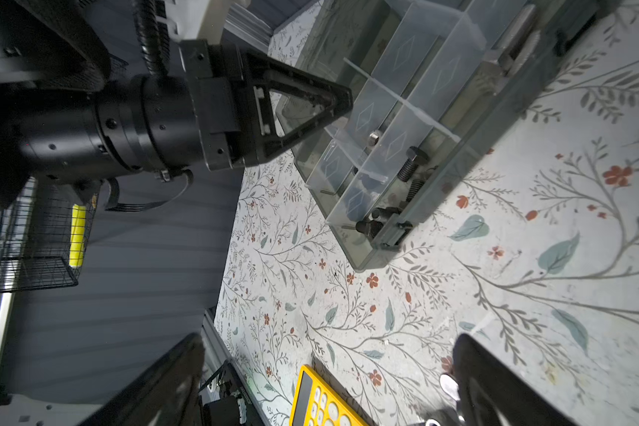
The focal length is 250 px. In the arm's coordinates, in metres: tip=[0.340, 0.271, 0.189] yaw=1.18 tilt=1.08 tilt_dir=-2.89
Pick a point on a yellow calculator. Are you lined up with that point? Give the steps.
Yellow calculator: at (324, 407)
Where the gripper would land if it went straight down: (484, 315)
Offset right in the picture: about -0.191 m
Offset up in the picture: about -0.106 m
Picture right, in the arm's axes = (cos(yaw), sin(yaw)) = (cos(1.18), sin(1.18)) = (0.381, 0.925)
Picture up, in the arm's axes = (-sin(yaw), cos(yaw)) = (-0.925, 0.381)
Move = offset right * picture right + offset up * picture up = -0.191 * (0.381, 0.925) + (-0.106) * (-0.925, 0.381) = (0.025, -0.217) m
Target = tip + move = (0.340, 0.271) + (0.025, -0.217) = (0.365, 0.054) m
Length of the move = sqrt(0.025^2 + (-0.217)^2) = 0.218 m
Lined up (within 0.02 m)? 0.218 >= 0.02, so no
